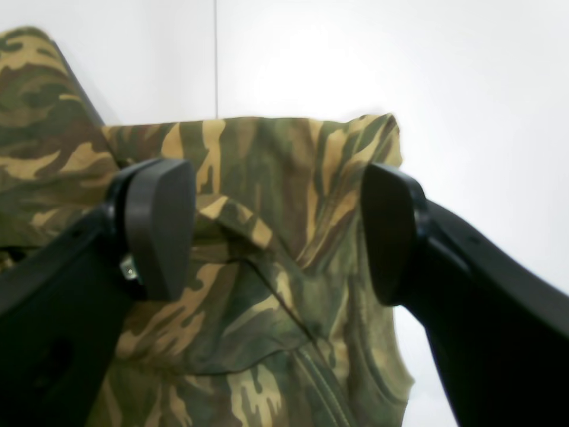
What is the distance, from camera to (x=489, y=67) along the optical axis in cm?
19.5

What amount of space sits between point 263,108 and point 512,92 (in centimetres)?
14.9

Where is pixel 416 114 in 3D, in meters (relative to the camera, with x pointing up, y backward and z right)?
(0.060, -0.200, 0.080)

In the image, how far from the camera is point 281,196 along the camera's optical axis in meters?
0.207

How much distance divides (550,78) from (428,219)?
18.7 centimetres

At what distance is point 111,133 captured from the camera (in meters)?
0.216

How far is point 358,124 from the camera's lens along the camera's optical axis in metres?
0.198

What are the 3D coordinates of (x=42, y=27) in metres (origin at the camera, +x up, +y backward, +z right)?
(0.131, -0.222, -0.171)

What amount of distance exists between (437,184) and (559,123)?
76mm

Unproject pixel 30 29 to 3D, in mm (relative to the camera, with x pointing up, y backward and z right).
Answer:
(125, -212, -172)

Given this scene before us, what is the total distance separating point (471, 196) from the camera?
19.9 cm

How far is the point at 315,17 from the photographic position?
20.3 cm

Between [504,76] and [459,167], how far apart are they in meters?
0.059

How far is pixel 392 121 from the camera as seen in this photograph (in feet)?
0.635

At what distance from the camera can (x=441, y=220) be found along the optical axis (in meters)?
0.076

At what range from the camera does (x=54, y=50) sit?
0.704 feet

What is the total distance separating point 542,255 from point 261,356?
18.1 cm

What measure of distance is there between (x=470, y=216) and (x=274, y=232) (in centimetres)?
12.0
